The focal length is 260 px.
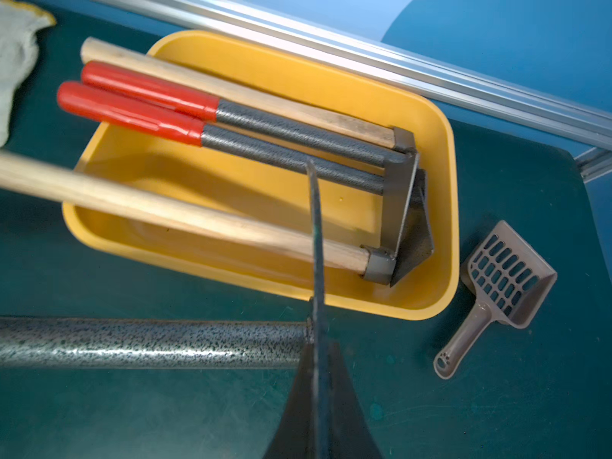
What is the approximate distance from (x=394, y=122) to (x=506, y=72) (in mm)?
147

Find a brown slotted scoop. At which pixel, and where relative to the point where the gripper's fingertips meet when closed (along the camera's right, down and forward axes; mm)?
(506, 278), offset (255, 10, 229)

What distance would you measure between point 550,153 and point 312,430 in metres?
0.562

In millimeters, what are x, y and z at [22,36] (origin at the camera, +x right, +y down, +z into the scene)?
(-371, -235, 343)

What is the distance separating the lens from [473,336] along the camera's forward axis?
0.281m

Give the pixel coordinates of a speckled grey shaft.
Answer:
[127, 341]

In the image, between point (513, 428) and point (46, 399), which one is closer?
point (46, 399)

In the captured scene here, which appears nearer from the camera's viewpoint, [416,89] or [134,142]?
[134,142]

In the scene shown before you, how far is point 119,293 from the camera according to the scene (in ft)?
0.873

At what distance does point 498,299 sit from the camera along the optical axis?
0.314 metres

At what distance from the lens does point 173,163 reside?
312mm

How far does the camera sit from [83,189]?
205mm

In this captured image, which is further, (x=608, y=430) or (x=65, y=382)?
(x=608, y=430)

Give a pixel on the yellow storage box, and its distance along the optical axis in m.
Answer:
(307, 79), 0.313 m

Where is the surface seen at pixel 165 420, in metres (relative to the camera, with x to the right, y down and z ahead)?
(-0.125, 0.158, 0.238)

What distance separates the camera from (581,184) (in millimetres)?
403

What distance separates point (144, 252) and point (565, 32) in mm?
466

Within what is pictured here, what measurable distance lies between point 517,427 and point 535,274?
0.164 m

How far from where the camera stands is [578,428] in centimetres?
28.6

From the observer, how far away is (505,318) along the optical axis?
28.4 cm
